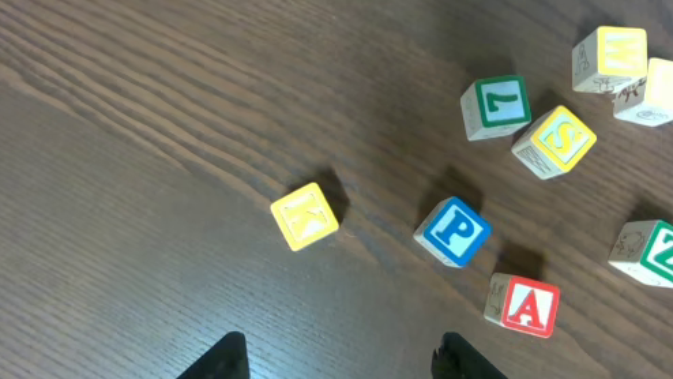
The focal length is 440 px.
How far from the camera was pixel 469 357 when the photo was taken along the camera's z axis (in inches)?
3.11

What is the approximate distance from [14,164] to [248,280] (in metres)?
0.169

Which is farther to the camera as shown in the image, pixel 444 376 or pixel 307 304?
pixel 307 304

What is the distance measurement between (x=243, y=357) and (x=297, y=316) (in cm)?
18.8

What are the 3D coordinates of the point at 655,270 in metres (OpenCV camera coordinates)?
(0.182, 0.046, 0.248)

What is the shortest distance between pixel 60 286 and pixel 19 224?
0.159ft

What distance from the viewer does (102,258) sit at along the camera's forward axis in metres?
0.276

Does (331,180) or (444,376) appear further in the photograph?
(331,180)

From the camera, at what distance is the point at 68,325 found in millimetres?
270

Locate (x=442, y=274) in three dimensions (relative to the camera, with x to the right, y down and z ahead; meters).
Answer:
(0.066, 0.054, 0.276)

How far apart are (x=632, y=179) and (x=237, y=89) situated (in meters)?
0.264

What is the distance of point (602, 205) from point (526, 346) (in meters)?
0.104

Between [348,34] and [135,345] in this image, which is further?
[348,34]

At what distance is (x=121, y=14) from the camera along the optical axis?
298 mm

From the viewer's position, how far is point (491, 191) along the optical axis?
0.931ft

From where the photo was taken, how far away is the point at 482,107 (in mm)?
260

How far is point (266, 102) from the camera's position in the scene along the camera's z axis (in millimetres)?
290

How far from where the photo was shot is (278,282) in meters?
0.275

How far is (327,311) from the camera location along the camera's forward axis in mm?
273

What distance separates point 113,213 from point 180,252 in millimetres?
50

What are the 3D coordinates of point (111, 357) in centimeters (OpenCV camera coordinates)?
(-13.8, 10.3, 26.8)
